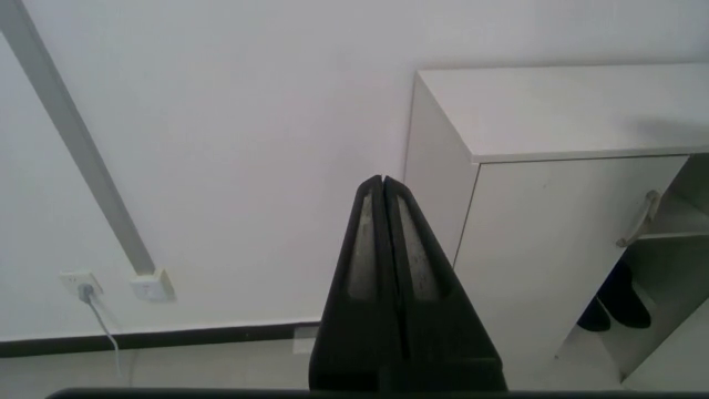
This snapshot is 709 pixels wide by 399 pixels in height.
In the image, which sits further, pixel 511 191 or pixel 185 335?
pixel 185 335

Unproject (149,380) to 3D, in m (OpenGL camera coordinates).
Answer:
(-0.467, -0.407, -0.830)

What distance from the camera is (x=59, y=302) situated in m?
0.770

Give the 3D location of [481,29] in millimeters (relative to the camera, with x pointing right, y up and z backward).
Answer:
(178, 240, -498)

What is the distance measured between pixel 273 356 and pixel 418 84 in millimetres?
711

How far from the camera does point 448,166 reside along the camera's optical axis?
400mm

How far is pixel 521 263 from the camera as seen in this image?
0.415 metres

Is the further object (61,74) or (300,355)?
(300,355)

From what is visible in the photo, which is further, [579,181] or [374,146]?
[374,146]

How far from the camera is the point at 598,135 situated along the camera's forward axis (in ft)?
1.158

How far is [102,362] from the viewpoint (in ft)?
2.833

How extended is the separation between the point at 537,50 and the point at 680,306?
48.9 centimetres

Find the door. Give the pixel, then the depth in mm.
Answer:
[555, 255], 416 mm

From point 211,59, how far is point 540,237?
467mm

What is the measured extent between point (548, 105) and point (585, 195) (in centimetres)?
11.3

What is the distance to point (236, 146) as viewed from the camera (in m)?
0.572

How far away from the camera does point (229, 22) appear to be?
1.526 feet

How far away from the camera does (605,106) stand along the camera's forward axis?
0.407 m
